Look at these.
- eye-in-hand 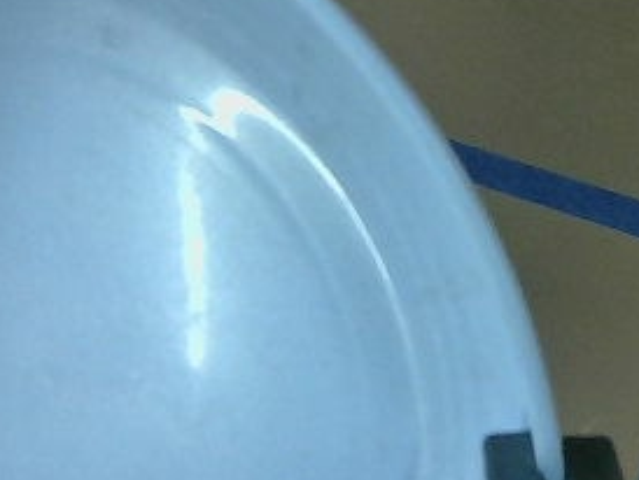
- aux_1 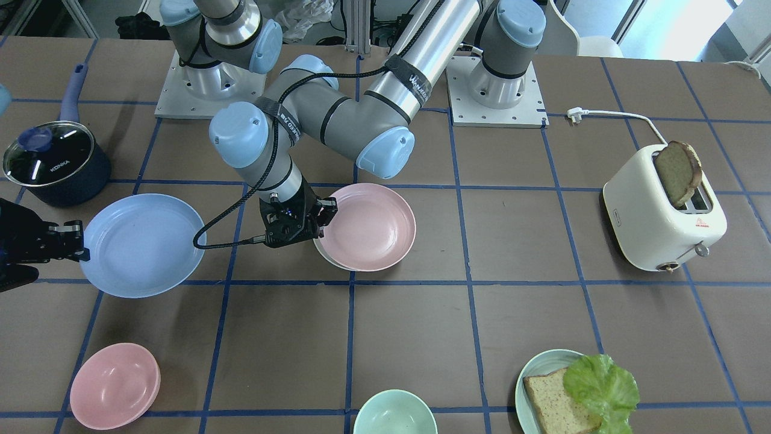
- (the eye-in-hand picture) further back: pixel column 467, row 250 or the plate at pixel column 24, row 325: The plate at pixel column 24, row 325
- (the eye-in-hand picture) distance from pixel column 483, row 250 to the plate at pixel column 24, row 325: 0.08 meters
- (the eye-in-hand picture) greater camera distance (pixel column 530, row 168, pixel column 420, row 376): Pixel column 530, row 168
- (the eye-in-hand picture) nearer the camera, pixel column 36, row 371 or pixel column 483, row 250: Pixel column 483, row 250
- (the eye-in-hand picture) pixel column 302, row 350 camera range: 0.17 meters
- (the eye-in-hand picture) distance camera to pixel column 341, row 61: 0.15 meters
